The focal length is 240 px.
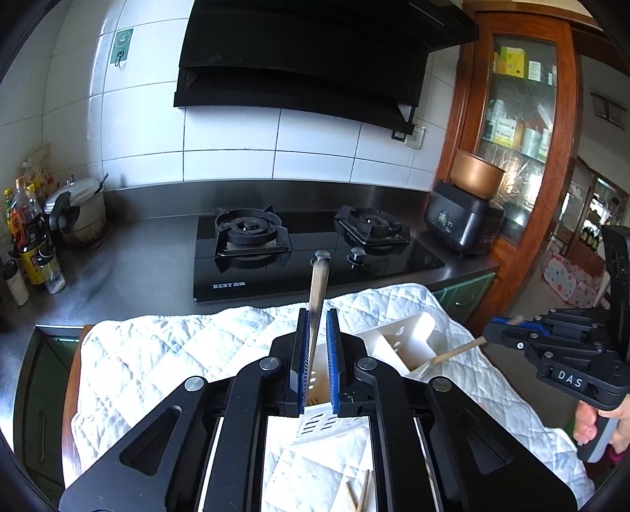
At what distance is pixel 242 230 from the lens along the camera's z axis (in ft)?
2.084

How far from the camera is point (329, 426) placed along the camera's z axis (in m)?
0.214

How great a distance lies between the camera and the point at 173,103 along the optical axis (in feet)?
1.723

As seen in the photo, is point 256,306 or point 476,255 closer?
point 256,306

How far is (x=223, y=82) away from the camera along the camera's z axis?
56.1cm

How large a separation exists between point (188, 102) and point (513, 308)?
5.437 ft

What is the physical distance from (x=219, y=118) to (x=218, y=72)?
16.6cm

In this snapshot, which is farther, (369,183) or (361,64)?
(369,183)

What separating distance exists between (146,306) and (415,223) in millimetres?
1041

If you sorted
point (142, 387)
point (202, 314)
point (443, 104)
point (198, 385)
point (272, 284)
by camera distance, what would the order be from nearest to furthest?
1. point (198, 385)
2. point (142, 387)
3. point (202, 314)
4. point (272, 284)
5. point (443, 104)

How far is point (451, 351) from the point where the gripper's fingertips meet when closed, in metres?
0.176

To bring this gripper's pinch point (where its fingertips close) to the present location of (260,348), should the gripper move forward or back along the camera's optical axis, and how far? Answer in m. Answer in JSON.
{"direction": "forward", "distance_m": 0.227}

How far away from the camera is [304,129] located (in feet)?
2.625

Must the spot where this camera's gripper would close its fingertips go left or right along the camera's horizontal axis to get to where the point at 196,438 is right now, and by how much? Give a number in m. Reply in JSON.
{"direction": "left", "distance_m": 0.031}

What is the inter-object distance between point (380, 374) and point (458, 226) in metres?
0.900

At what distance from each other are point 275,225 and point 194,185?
0.349 m

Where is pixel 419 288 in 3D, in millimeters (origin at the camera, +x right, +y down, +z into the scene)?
(250, 81, 555)

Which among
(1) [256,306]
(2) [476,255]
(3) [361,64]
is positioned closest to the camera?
(1) [256,306]

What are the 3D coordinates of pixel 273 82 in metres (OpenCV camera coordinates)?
(-0.140, -0.541, 0.617)

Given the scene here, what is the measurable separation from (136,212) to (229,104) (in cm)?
48.8

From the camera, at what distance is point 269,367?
7.3 centimetres

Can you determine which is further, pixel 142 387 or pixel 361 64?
pixel 361 64

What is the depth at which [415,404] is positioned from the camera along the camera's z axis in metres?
0.060

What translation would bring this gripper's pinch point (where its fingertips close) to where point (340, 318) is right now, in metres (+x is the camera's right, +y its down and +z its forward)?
(0.044, 0.083, 0.312)

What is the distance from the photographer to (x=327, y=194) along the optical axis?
950 mm

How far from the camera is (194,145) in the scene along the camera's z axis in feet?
2.247

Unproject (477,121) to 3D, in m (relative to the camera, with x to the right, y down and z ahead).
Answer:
(0.779, -0.647, 0.859)
